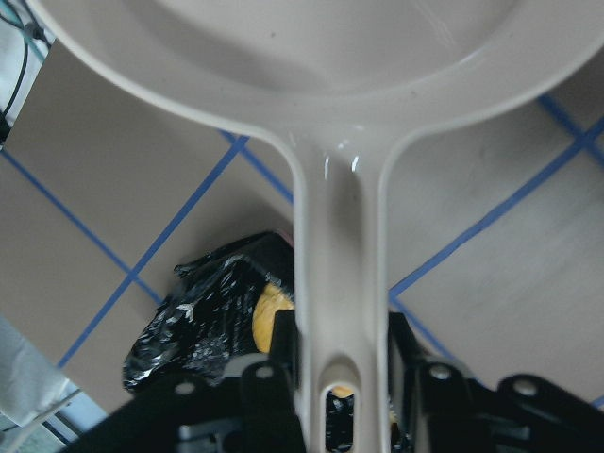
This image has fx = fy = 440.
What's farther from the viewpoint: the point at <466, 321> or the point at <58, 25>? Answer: point at <466, 321>
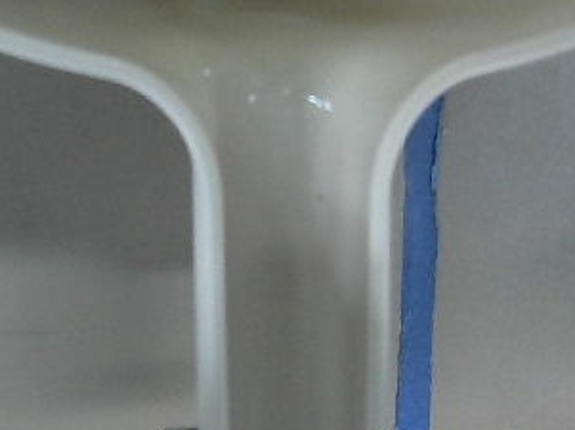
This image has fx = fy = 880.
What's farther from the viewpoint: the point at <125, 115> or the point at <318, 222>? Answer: point at <125, 115>
